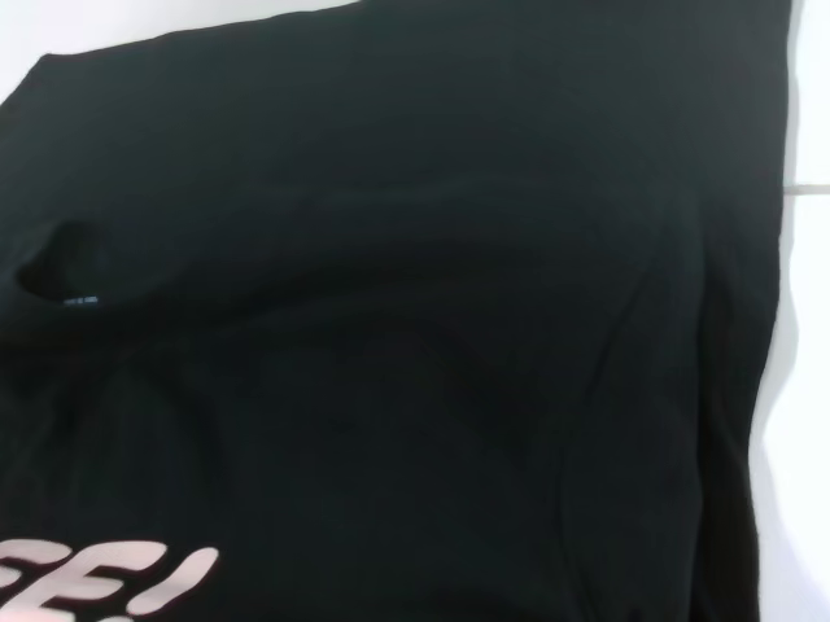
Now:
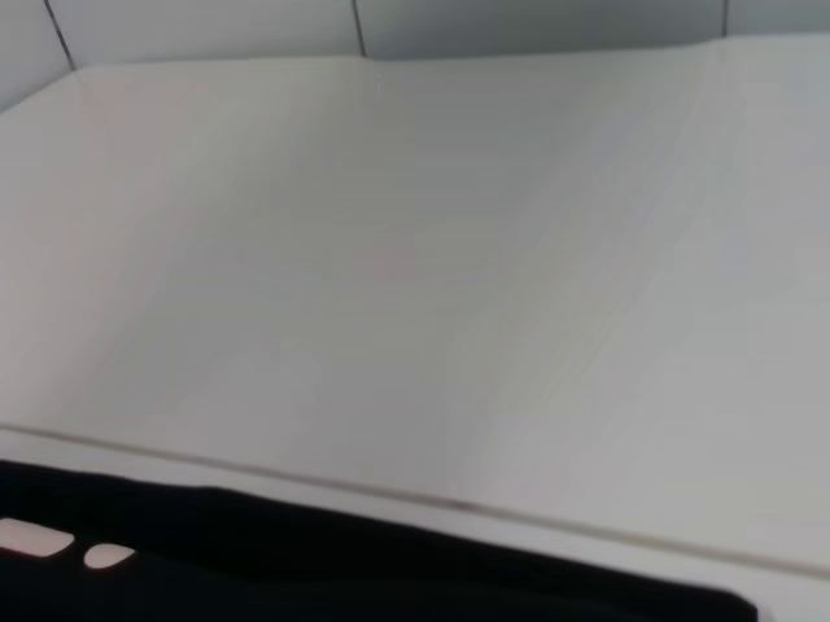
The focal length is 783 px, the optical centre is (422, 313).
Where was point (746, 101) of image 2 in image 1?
out of view
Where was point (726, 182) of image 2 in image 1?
out of view
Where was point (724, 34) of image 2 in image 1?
out of view
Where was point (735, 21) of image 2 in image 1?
out of view
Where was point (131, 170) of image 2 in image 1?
out of view
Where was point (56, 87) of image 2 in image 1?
out of view
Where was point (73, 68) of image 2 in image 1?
out of view
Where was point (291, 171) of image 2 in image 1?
out of view
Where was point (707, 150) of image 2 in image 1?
out of view
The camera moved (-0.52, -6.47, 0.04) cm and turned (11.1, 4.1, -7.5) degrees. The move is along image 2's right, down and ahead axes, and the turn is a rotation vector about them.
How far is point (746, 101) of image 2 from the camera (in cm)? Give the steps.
In image 1: out of view, so can't triangulate
Estimated depth ≈ 63.9 cm
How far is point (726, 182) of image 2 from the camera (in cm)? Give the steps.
In image 1: out of view, so can't triangulate
Estimated depth ≈ 54.2 cm
